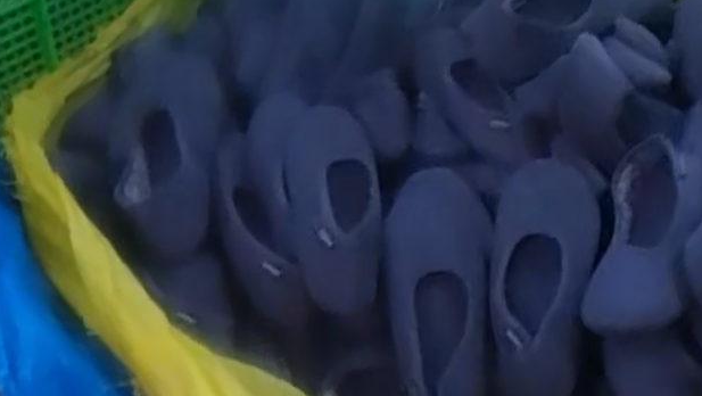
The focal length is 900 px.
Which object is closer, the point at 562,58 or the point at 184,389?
the point at 184,389

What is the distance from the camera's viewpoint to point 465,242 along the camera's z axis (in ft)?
3.08

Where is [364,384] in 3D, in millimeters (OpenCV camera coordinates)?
(14, 193, 929)

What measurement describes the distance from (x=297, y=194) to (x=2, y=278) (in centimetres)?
29.9

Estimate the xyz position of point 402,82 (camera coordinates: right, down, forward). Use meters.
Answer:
(0.063, -0.142, 1.103)

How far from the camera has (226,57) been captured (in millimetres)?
1218

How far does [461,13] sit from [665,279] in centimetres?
49.0

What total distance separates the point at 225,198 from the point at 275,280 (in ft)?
0.40

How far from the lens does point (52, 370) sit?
0.80 metres

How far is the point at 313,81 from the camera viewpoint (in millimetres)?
1097

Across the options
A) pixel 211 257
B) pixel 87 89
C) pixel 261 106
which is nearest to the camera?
pixel 211 257

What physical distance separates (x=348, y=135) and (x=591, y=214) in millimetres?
268

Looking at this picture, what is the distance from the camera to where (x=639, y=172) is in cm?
95.8

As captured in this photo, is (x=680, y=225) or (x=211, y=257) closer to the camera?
(x=680, y=225)

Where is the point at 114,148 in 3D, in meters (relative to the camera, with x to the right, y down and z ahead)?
(-0.301, -0.063, 1.158)

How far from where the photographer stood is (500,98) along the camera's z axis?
3.390 feet

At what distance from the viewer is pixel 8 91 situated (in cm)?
110.7

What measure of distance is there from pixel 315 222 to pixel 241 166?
134 mm

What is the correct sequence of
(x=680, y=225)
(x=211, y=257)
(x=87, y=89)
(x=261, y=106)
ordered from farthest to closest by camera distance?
(x=87, y=89) > (x=261, y=106) > (x=211, y=257) > (x=680, y=225)

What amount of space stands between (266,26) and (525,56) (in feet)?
1.30

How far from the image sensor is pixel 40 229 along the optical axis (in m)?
0.90

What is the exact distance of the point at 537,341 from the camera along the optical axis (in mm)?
852

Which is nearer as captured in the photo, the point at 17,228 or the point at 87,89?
the point at 17,228
